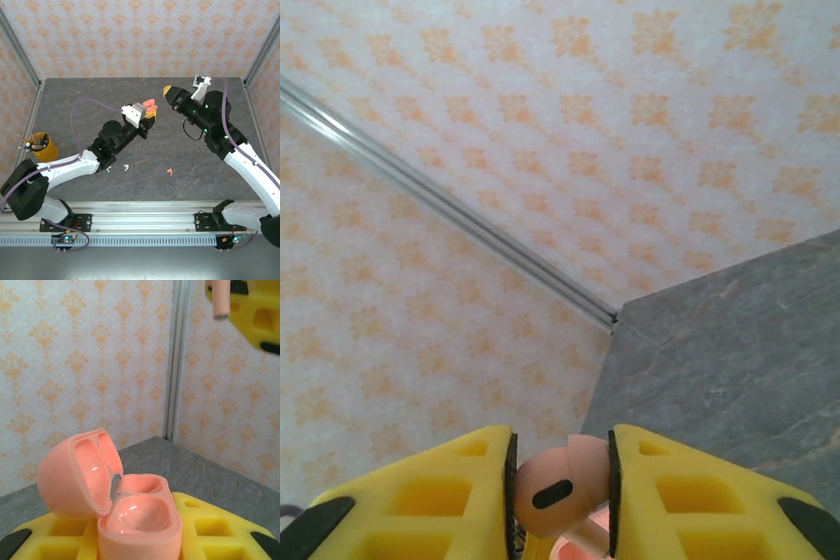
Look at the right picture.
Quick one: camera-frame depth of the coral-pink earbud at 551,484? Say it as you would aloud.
Eighty-four millimetres
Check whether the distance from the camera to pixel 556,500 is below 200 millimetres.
Yes
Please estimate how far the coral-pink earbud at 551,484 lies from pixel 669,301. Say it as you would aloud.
Seven hundred fifty-three millimetres
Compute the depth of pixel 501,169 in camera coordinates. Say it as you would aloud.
Seven hundred forty-one millimetres
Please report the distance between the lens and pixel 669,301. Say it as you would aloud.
Eight hundred eleven millimetres
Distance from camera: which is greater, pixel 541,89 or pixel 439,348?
Pixel 439,348
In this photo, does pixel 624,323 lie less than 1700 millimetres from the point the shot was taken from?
Yes
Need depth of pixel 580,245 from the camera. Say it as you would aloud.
Eight hundred thirty-six millimetres
